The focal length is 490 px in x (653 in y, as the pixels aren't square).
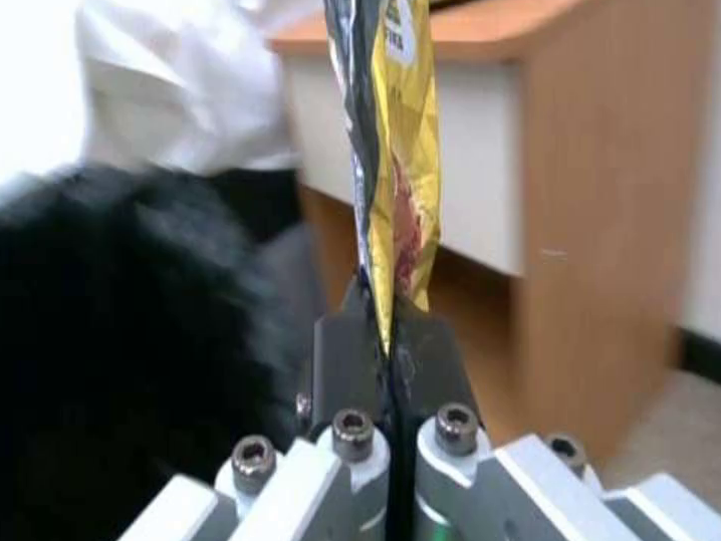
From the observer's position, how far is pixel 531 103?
1.329 feet

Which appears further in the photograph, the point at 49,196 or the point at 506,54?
the point at 506,54

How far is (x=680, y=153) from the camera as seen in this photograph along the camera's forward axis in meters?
0.58

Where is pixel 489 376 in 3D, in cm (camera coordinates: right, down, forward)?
(17.9, 11.2, 69.2)

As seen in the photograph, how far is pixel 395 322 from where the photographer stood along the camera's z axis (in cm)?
12.1

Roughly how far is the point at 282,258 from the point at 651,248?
0.52m

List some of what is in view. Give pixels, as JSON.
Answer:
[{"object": "gold-brown wrapper", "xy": [395, 123]}]

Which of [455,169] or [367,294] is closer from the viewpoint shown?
[367,294]

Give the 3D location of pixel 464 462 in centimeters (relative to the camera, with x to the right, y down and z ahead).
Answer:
(1.9, 2.6, 8.9)

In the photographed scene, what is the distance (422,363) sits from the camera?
0.358ft

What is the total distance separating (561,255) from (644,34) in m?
0.17

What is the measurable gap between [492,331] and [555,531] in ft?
2.33

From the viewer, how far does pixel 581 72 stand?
437 millimetres

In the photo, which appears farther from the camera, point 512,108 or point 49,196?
point 512,108

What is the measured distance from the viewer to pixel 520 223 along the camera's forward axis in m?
0.44

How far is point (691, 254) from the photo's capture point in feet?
2.21

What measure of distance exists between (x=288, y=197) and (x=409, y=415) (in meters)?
0.75

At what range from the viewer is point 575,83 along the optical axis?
43.5 centimetres
